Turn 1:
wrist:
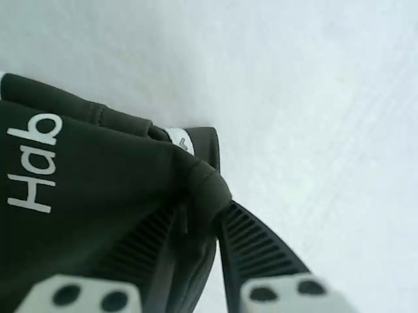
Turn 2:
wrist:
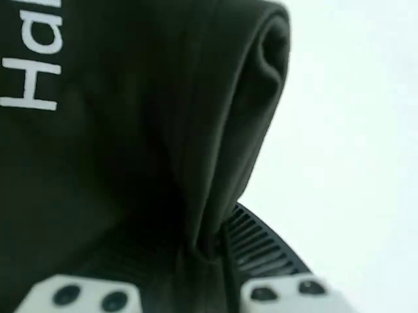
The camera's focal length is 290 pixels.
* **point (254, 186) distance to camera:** 0.153 m
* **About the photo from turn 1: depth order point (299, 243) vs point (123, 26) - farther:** Point (299, 243)
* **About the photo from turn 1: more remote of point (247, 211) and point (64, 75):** Point (64, 75)
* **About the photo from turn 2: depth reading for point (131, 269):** 0.085 m
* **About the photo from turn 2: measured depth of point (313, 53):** 0.170 m
